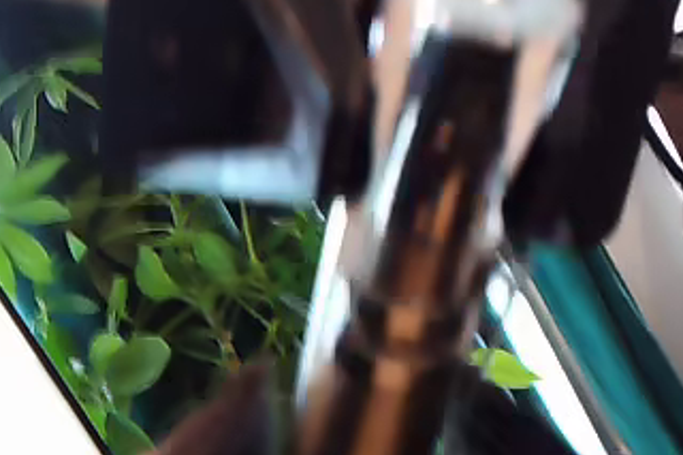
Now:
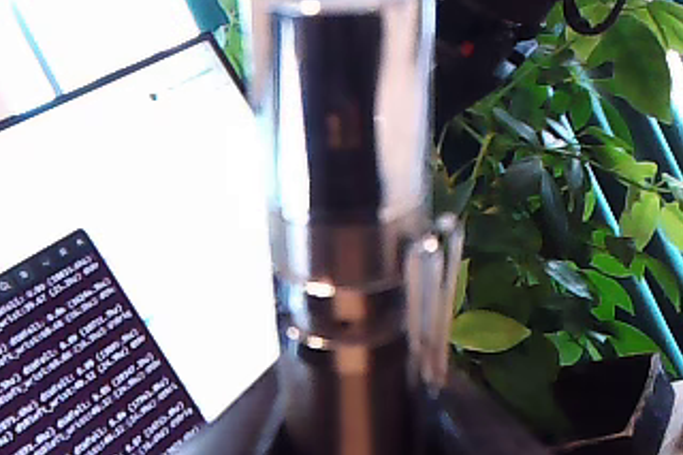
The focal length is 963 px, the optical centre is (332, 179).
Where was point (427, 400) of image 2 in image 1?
on the gripper
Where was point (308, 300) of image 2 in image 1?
moved
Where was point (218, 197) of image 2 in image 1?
out of view
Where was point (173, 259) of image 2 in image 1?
out of view
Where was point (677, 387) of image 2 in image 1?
out of view
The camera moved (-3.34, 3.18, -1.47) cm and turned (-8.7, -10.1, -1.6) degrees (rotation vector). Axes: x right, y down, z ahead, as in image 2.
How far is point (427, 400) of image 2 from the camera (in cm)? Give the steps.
In image 1: it moves with the camera, so can't triangulate
Depth ≈ 10.2 cm
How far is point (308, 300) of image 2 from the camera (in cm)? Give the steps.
In image 1: it moved, so can't triangulate
Depth ≈ 9.2 cm
